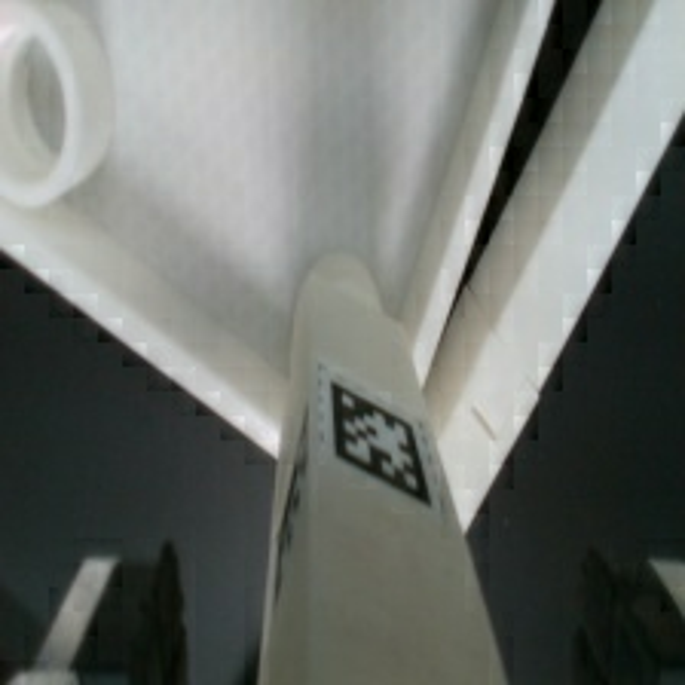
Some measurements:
**is pixel <197, 487> behind pixel <41, 62> depth-wise**
Yes.

**Farther one, pixel <414, 371> or pixel <646, 380>?**
Pixel <646, 380>, it's more distant.

**Distance from camera: which is greater, pixel <515, 521> or pixel <258, 432>?**
Probably pixel <515, 521>.

